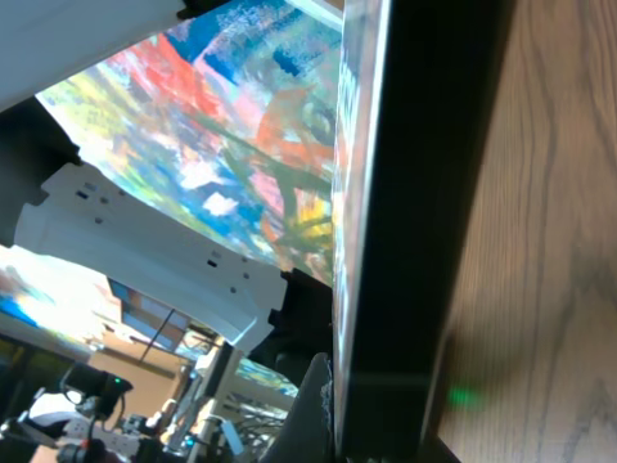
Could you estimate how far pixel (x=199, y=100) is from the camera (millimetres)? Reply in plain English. The z-distance from the camera to pixel (x=199, y=100) is 1014 mm.
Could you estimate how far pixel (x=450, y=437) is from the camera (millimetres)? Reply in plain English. The z-distance from the camera to pixel (x=450, y=437) is 337 mm.
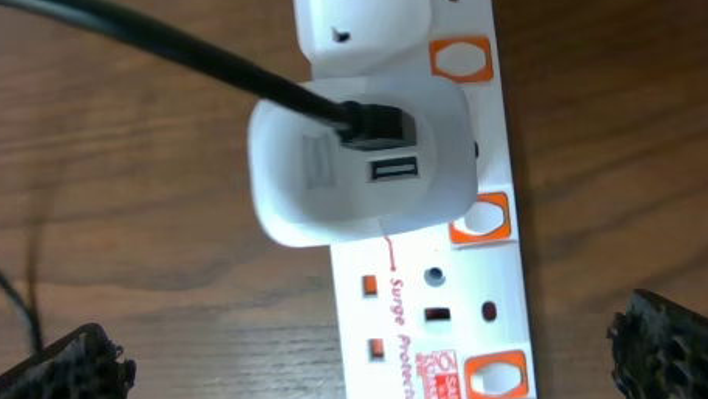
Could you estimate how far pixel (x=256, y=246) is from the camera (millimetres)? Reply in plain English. The z-distance from the camera to pixel (x=256, y=246) is 211 mm.
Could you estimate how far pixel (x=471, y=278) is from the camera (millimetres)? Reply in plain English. The z-distance from the camera to pixel (x=471, y=278) is 173 mm.
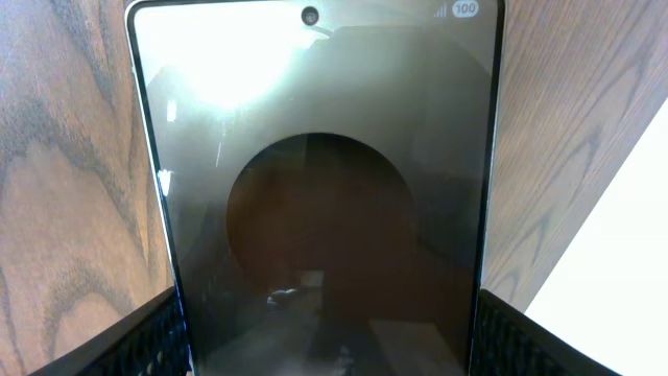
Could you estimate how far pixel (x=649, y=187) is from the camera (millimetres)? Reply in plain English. The z-distance from the camera to pixel (x=649, y=187) is 406 mm.
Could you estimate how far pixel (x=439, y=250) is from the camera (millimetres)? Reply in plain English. The z-distance from the camera to pixel (x=439, y=250) is 82 mm.
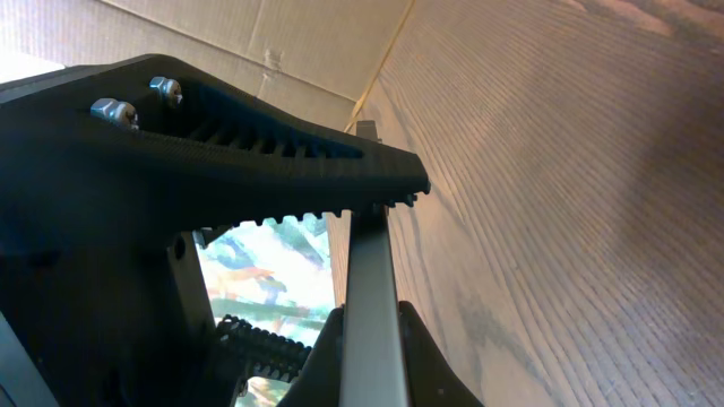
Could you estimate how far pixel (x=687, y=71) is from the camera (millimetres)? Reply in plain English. The z-distance from the camera to pixel (x=687, y=71) is 189 mm.
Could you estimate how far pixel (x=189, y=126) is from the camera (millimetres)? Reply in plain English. The z-distance from the camera to pixel (x=189, y=126) is 90 mm.
